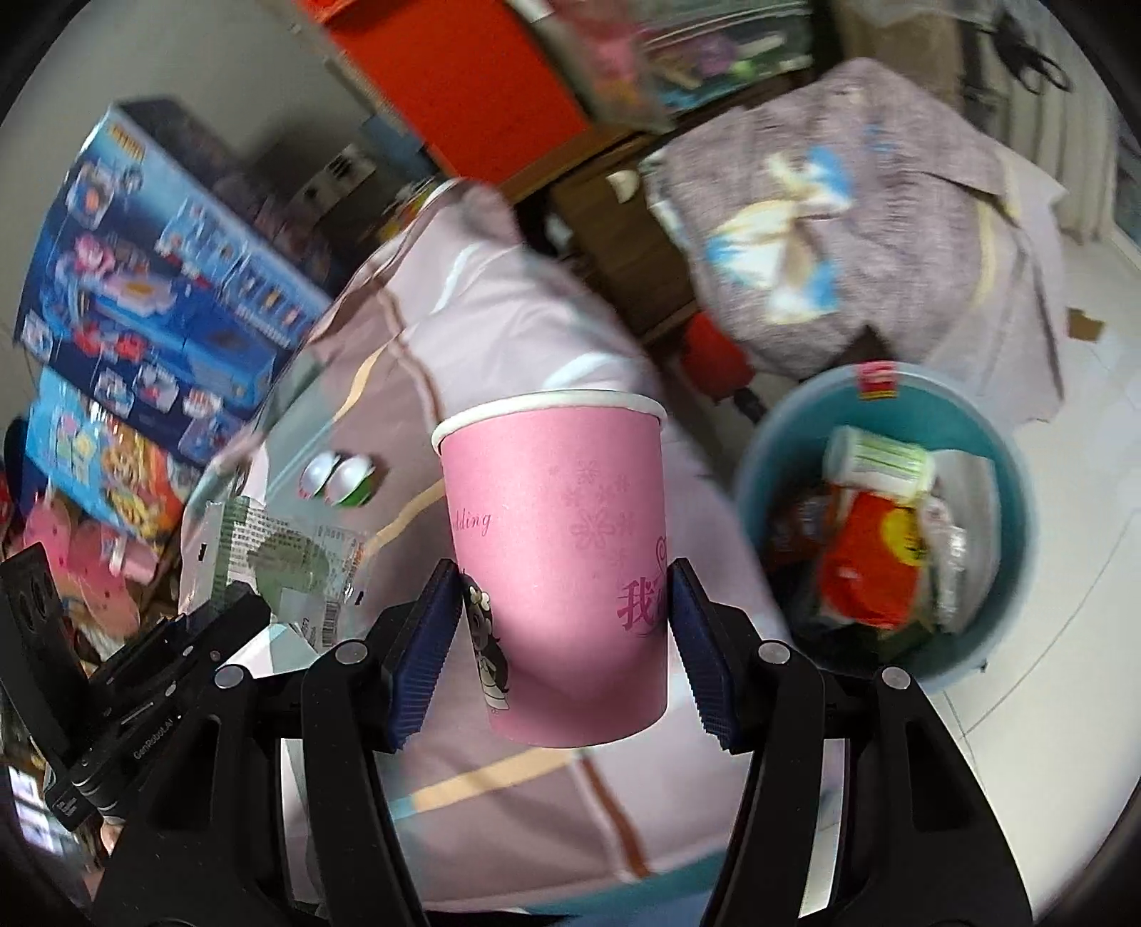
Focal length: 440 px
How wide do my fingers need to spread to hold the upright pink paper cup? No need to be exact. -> My estimate is 0.05 m.
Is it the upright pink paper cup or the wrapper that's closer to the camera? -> It looks like the upright pink paper cup is nearer.
